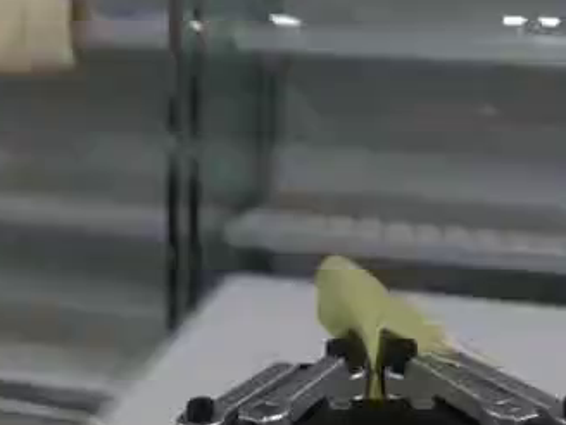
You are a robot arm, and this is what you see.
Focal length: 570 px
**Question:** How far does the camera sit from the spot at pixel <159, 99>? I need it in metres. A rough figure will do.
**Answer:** 1.4m.

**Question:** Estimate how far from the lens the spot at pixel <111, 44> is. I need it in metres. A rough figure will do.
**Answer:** Depth: 1.1m.

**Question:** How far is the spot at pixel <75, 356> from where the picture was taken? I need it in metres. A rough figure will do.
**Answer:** It's 1.3m away.

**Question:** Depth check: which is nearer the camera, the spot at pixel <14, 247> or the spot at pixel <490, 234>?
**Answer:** That's the spot at pixel <490, 234>.

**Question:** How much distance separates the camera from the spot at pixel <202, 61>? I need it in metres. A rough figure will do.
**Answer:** Maybe 1.0m.

